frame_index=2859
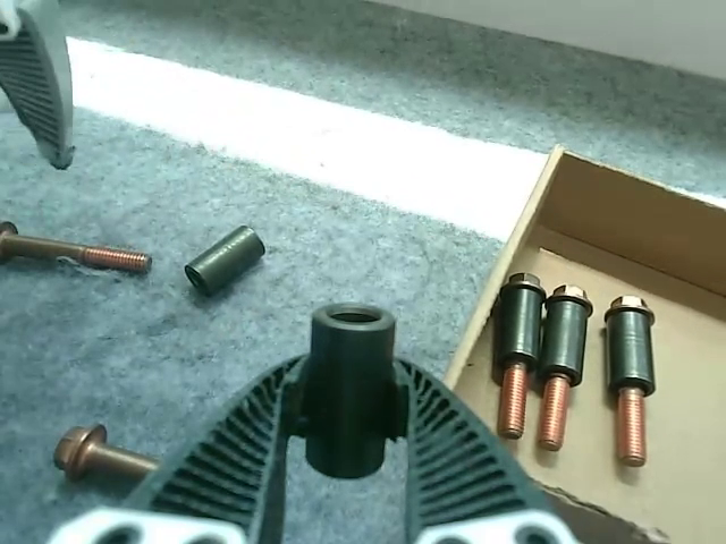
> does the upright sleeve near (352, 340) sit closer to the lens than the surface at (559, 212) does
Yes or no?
Yes
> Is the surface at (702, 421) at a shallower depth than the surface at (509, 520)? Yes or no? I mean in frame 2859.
No
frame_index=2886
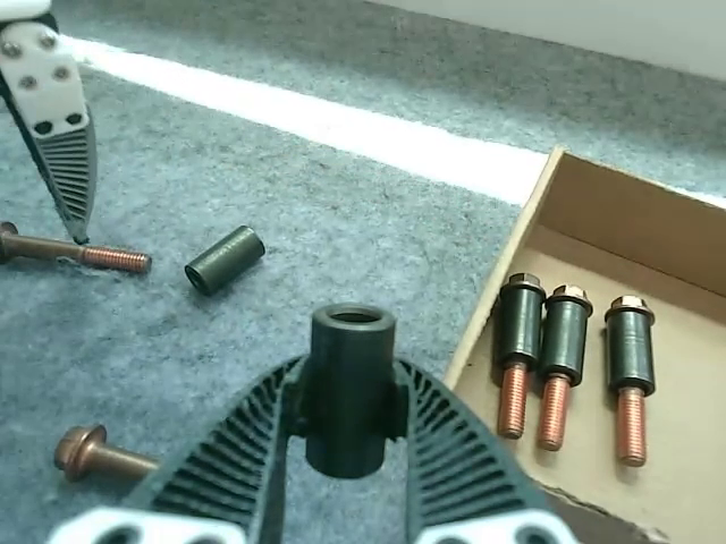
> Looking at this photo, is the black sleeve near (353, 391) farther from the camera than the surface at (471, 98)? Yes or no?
No
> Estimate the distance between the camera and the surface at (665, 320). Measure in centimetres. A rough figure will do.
25
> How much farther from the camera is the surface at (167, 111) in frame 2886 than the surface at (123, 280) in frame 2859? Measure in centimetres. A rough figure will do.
8
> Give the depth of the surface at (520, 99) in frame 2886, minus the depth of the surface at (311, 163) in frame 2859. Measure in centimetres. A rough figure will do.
6
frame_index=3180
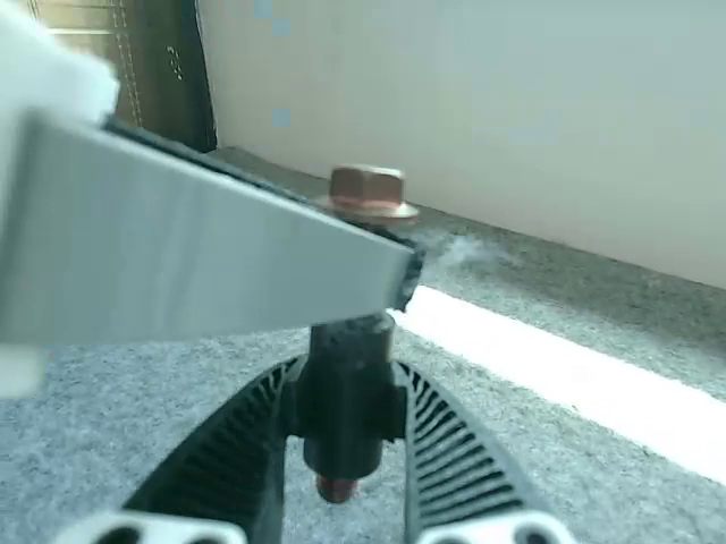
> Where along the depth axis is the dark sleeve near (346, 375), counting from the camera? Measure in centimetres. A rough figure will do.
11
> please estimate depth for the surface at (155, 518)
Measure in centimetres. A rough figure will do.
7
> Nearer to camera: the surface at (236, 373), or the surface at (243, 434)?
surface at (243, 434)
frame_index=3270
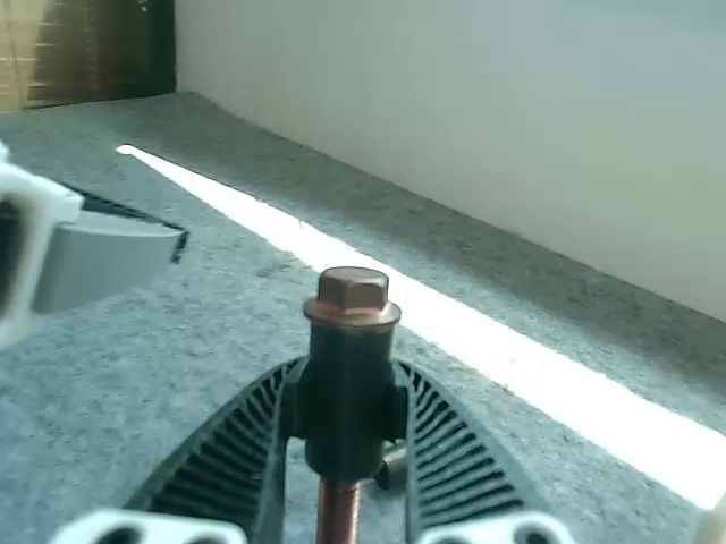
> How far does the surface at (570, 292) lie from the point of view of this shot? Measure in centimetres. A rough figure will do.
42
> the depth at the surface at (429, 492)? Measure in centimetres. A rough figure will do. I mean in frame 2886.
8
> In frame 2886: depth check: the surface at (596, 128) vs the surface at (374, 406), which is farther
surface at (596, 128)
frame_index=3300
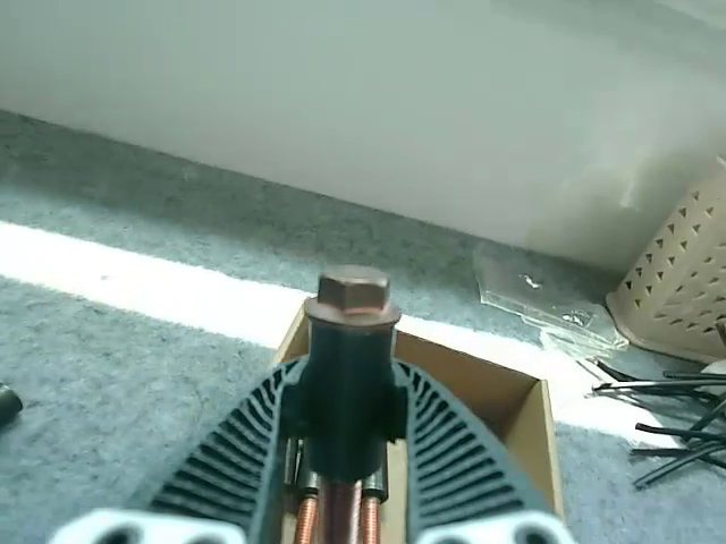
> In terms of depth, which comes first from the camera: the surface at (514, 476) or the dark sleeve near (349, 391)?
surface at (514, 476)
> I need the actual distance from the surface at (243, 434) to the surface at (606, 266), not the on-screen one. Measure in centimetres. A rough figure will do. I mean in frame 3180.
42
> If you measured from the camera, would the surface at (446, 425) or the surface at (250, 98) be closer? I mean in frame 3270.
surface at (446, 425)
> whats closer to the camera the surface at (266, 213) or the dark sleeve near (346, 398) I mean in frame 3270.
dark sleeve near (346, 398)
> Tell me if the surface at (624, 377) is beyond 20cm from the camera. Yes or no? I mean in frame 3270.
Yes
